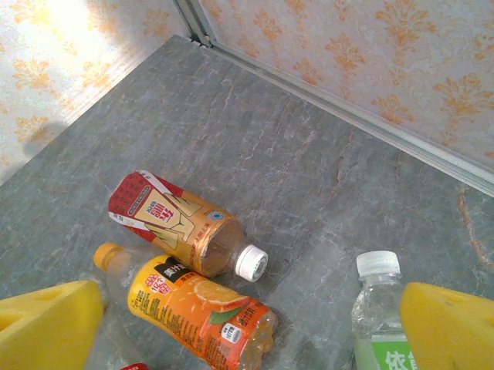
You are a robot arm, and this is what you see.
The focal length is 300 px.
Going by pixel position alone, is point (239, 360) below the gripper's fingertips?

Yes.

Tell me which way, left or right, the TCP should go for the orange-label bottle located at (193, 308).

Left.

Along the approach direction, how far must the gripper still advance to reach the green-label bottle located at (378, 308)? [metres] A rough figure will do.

0.09 metres.

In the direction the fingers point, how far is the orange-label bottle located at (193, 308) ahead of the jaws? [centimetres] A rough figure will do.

11 centimetres.

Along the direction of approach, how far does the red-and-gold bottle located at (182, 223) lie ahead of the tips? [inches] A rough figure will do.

7 inches.

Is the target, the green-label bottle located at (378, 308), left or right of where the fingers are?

Right.

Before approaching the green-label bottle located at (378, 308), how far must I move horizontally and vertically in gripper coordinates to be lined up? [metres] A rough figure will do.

Right: 0.09 metres / down: 0.11 metres.

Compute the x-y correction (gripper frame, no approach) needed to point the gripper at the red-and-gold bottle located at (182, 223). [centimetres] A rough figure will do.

Left: 6 centimetres / down: 9 centimetres.

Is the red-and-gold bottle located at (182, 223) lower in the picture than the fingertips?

No.

